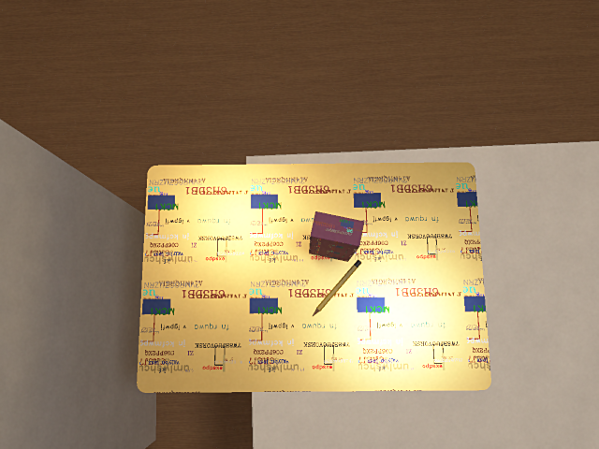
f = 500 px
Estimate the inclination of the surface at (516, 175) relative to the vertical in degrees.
90
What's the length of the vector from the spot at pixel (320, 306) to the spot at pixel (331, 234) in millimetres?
212
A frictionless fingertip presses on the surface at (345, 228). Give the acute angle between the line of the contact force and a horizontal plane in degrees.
90
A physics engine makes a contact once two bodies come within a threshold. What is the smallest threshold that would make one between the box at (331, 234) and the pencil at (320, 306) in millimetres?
11
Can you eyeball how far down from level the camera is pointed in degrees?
79
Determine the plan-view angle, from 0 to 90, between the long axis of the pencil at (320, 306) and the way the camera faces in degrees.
44
